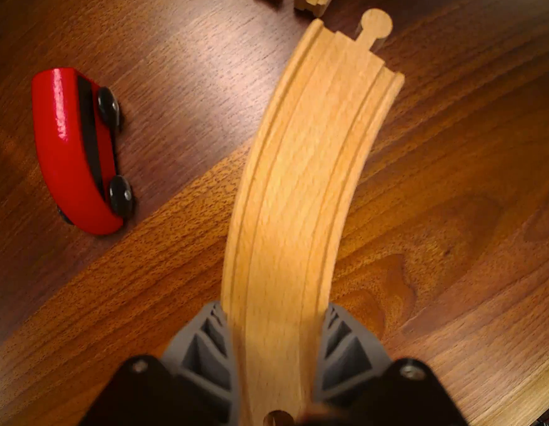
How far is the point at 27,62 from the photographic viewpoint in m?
0.144

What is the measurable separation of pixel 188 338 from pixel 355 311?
0.096 metres

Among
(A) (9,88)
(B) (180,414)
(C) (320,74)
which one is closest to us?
(B) (180,414)

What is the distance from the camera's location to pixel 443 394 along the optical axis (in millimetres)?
67

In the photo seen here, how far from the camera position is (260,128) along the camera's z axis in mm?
106

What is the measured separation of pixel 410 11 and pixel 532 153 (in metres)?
0.106

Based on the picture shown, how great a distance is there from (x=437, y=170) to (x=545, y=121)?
0.083m

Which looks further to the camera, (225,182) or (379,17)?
(225,182)

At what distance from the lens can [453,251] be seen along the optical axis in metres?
0.156

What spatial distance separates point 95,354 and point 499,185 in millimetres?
241

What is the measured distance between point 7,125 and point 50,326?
0.371 feet

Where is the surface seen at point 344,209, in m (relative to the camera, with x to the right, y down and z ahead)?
(0.025, -0.001, 0.106)

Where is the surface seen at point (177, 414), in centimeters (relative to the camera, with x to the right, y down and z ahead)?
(-2.2, 4.5, 6.3)

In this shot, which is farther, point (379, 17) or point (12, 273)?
point (12, 273)

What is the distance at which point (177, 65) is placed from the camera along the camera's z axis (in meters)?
0.148

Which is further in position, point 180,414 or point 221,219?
point 221,219

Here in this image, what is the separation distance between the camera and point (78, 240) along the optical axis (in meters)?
0.149

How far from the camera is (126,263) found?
15.0 centimetres

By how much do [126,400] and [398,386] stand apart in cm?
6.7

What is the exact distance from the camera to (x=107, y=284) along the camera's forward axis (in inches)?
5.90

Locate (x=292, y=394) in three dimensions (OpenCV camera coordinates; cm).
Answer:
(0.7, 7.1, 11.2)

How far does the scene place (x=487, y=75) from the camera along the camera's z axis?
154mm

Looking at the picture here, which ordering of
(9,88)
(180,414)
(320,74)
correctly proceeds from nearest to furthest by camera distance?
(180,414) → (320,74) → (9,88)
